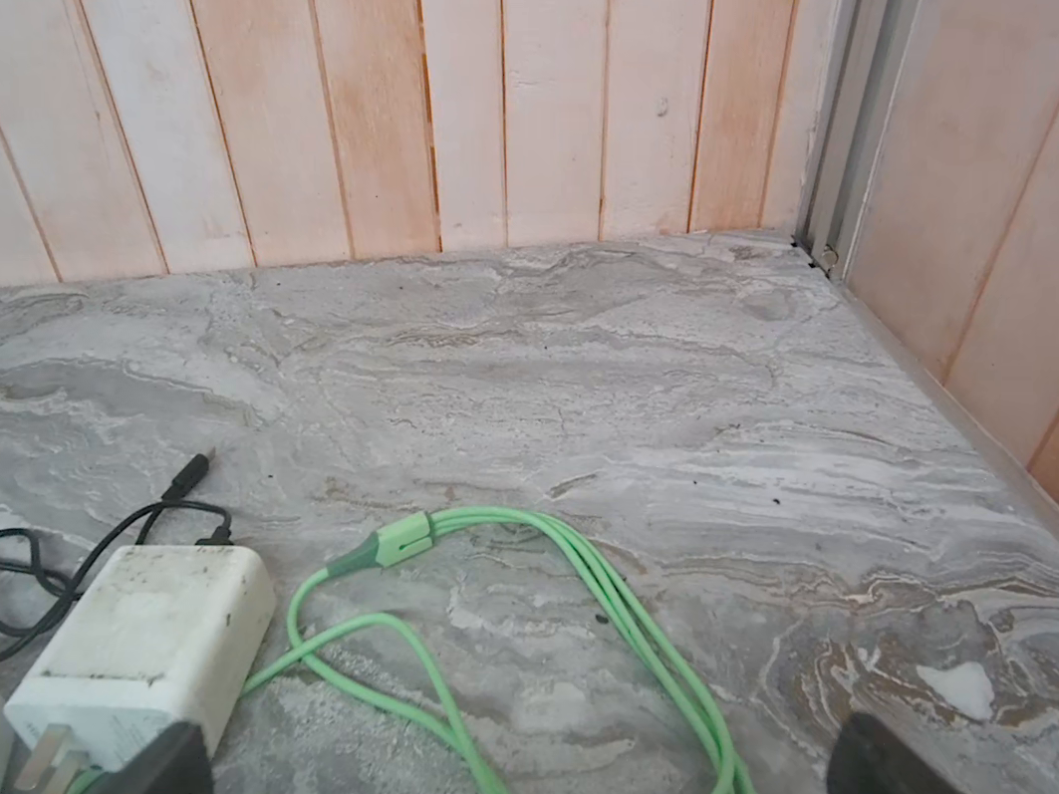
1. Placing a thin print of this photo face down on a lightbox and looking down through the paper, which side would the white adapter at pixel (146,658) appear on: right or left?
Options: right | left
right
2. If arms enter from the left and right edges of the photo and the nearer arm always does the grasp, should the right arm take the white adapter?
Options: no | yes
no
